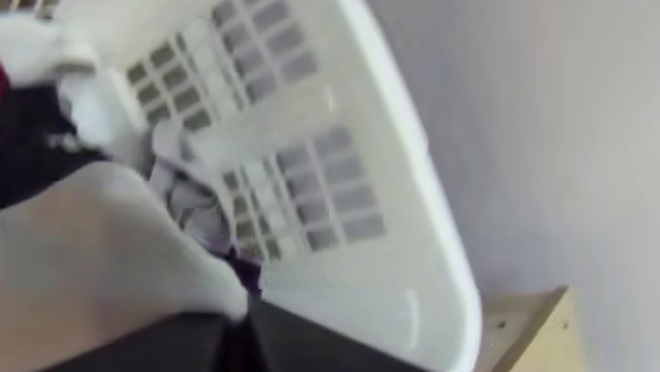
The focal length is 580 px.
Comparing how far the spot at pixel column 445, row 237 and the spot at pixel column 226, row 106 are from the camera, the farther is the spot at pixel column 226, row 106.
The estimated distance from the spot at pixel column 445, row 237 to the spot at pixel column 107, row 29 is 31.6 cm.
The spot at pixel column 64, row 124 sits 43.2 cm from the camera.
